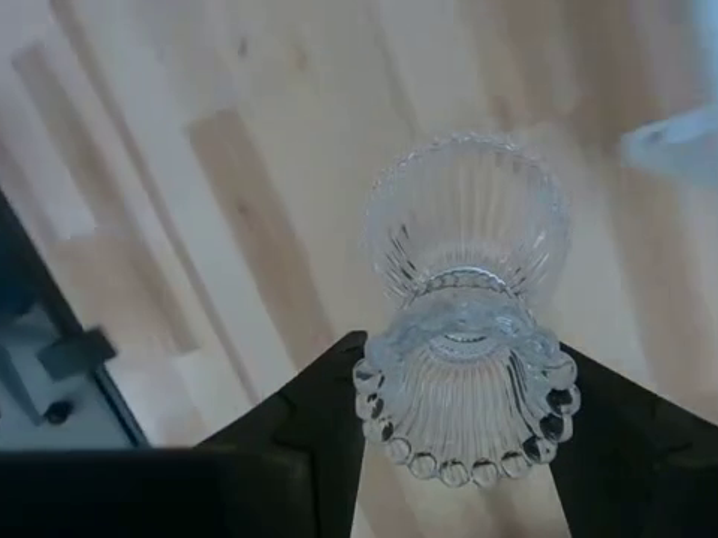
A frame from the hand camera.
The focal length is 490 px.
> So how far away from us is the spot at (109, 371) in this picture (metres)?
0.373 m.
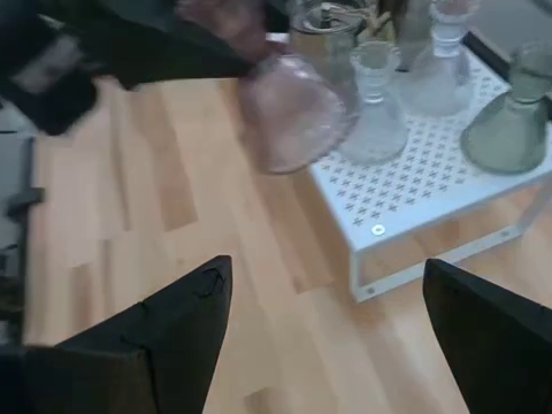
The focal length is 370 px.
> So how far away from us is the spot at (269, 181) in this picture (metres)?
0.520 m.
